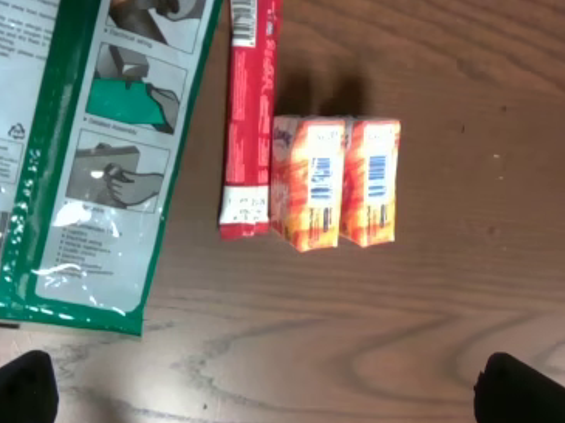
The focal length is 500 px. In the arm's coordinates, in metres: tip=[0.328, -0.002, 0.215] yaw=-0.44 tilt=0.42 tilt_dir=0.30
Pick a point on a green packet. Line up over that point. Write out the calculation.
Green packet: pixel (75, 45)
Spot straight below the gripper: (147, 199)
Offset right in the picture ≈ -0.035 m
Offset up in the picture ≈ 0.084 m
Picture right, in the arm's axes = (cos(yaw), sin(yaw)) = (cos(-0.44), sin(-0.44)) = (0.905, -0.426)
Picture up, in the arm's axes = (-sin(yaw), cos(yaw)) = (0.426, 0.905)
Move = offset right × picture right + offset up × picture up = -0.035 × (0.905, -0.426) + 0.084 × (0.426, 0.905) = (0.004, 0.091) m
New position = tip + move = (0.328, -0.002) + (0.004, 0.091) = (0.332, 0.089) m
Distance to move = √(0.004² + 0.091²) = 0.091 m
Lined up already (within 0.02 m)? 0.091 ≥ 0.02, so no
